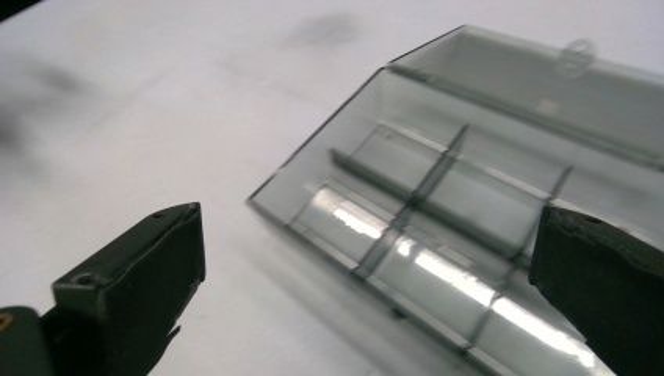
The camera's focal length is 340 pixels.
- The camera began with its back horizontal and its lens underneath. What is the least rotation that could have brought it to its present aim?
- 34 degrees
